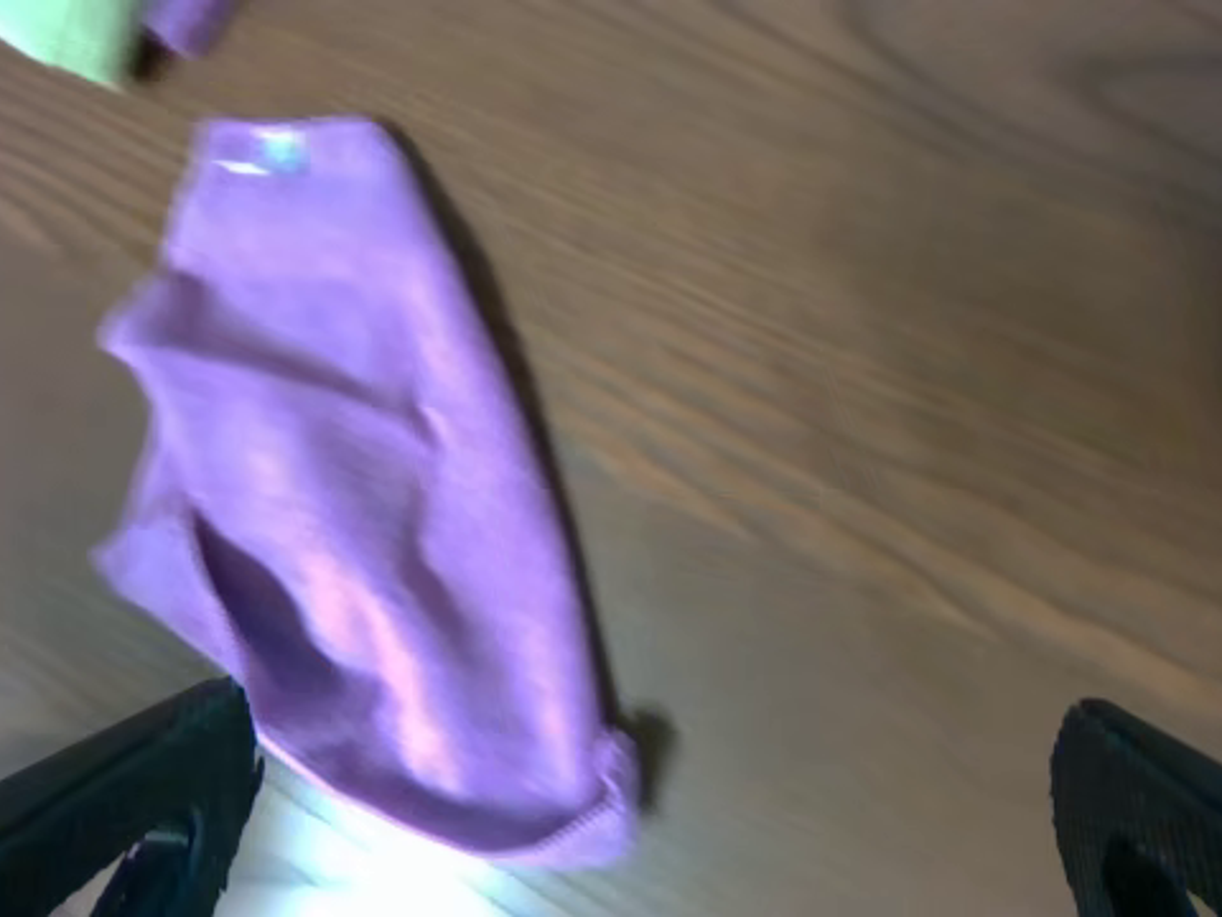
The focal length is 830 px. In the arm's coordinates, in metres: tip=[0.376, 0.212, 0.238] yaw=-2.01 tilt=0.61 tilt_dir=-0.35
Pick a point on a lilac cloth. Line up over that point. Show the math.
Lilac cloth: pixel (337, 543)
Going straight down, the gripper lands at: (690, 650)
Offset right in the image: about -0.143 m
Offset up in the image: about 0.041 m
Image right, in the arm's axes = (cos(yaw), sin(yaw)) = (cos(-2.01), sin(-2.01)) = (-0.425, -0.905)
Image up, in the arm's axes = (-sin(yaw), cos(yaw)) = (0.905, -0.425)
Move = offset right * image right + offset up * image up = -0.143 * (-0.425, -0.905) + 0.041 * (0.905, -0.425) = (0.098, 0.112) m
Target = tip + move = (0.376, 0.212) + (0.098, 0.112) = (0.474, 0.324) m
Distance to move = sqrt(0.098^2 + 0.112^2) = 0.149 m
Lined up to begin with (within 0.02 m)? 0.149 >= 0.02, so no
